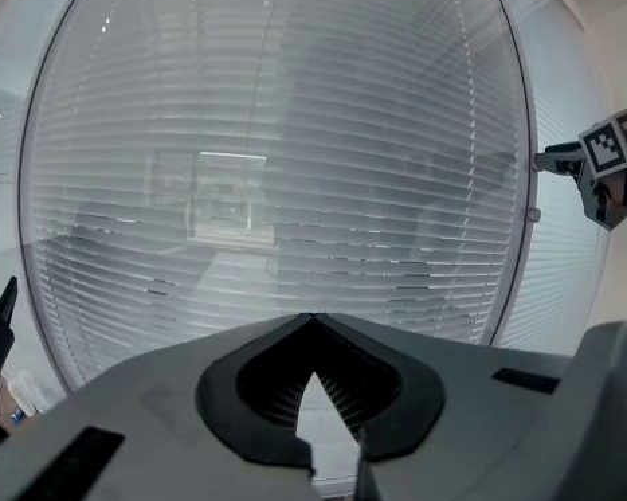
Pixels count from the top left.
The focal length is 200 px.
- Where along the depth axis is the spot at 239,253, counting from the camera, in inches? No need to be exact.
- 10 in
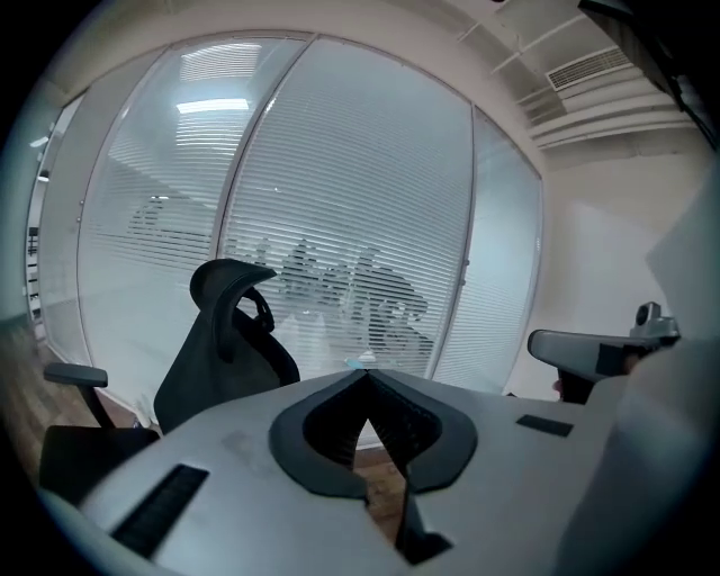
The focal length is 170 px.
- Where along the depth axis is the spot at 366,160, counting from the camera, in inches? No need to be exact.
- 23 in
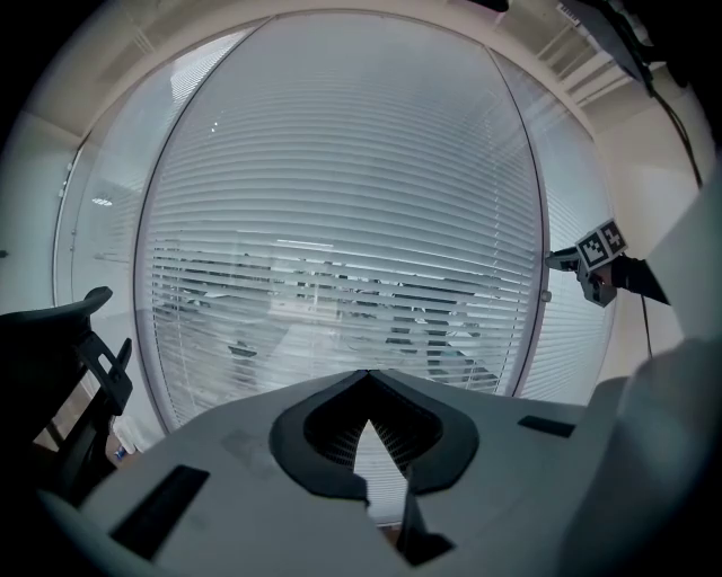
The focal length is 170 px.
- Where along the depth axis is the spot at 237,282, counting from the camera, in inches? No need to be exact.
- 11 in
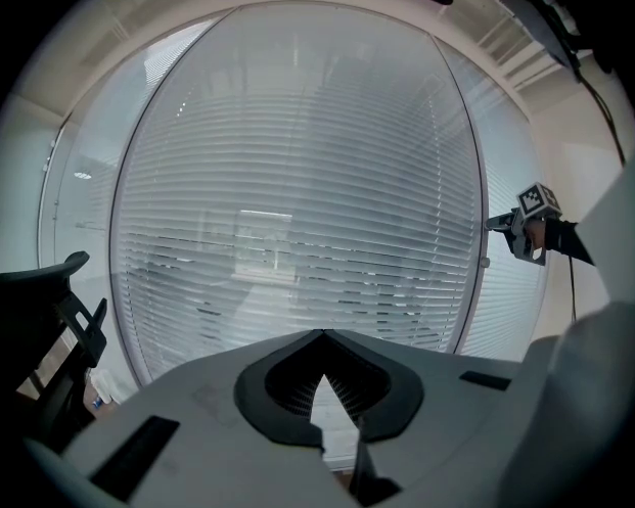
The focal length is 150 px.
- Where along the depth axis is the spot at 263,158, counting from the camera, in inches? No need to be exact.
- 11 in
